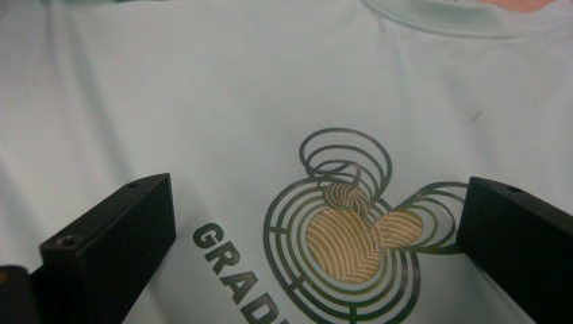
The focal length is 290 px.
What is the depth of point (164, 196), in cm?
7.6
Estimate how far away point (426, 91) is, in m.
0.12
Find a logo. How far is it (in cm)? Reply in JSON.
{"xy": [345, 240], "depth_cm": 9.4}
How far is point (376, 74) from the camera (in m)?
0.13
